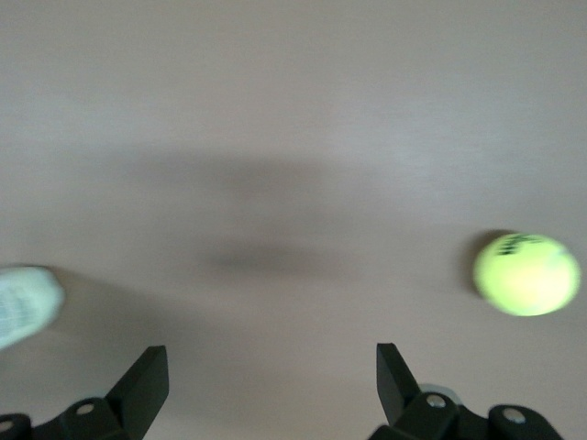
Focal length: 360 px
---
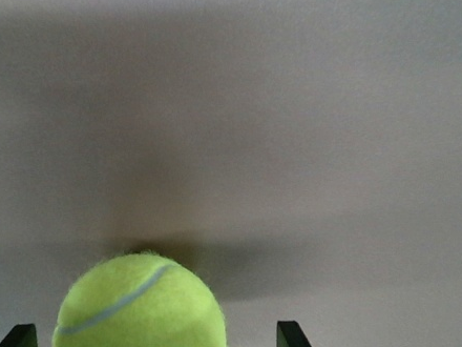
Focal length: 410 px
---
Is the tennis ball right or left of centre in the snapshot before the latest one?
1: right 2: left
1: right
